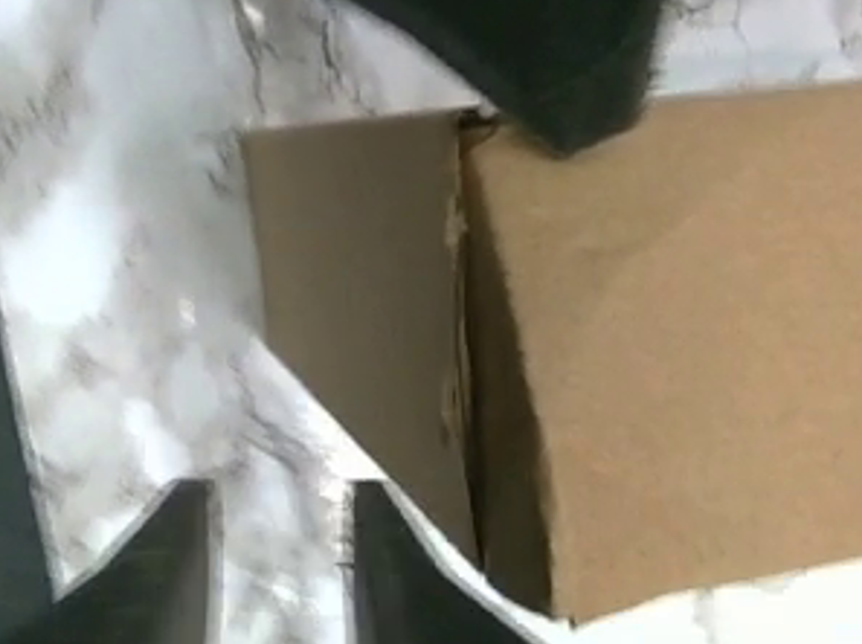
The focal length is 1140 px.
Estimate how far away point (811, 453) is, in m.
0.140
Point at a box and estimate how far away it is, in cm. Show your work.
Position in the image: (799, 329)
Edges: (744, 94), (780, 571)
Size in pixels = √((780 - 744)² + (571 - 94)²) = 478 px
True size ≈ 5.9 cm
Depth = focal length × true size / size in pixels = 1140 × 5.9 / 478 = 14.1 cm
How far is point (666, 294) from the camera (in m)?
0.136
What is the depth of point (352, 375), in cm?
20.8
